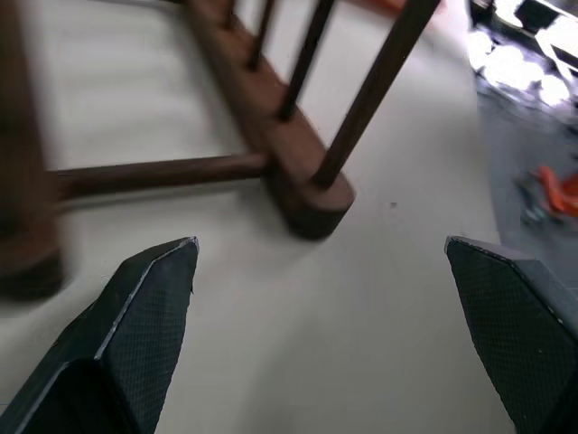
Prompt: Between the point at [218, 85] and the point at [174, 331], which is at greater depth?
A: the point at [218, 85] B: the point at [174, 331]
Response: A: the point at [218, 85]

Prompt: Distance between the point at [506, 376] and the point at [161, 120] please
A: 15.4 cm B: 31.8 cm
Response: A: 15.4 cm

Prompt: In terms of distance from the camera, by what margin does the point at [479, 190] exceed the point at [192, 149]?
A: 10.0 cm B: 18.1 cm C: 5.5 cm D: 3.0 cm
Response: C: 5.5 cm

